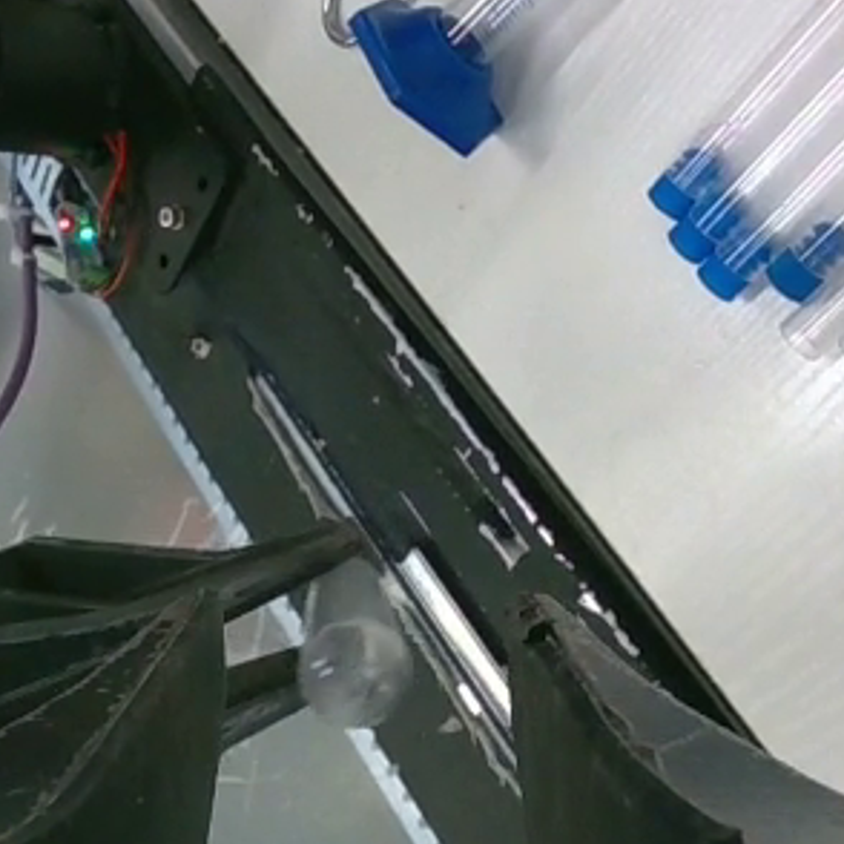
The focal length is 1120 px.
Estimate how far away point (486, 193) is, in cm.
35.4
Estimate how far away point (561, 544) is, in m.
0.35
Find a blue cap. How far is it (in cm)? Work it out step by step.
Location: (440, 81)
Edge pixels: (372, 10), (491, 130)
Size in pixels = √((491 - 372)² + (130 - 10)²) = 169 px
True size ≈ 4.9 cm
Distance from the camera = focal length · true size / size in pixels = 1120 · 4.9 / 169 = 32.5 cm
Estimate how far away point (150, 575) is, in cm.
20.7
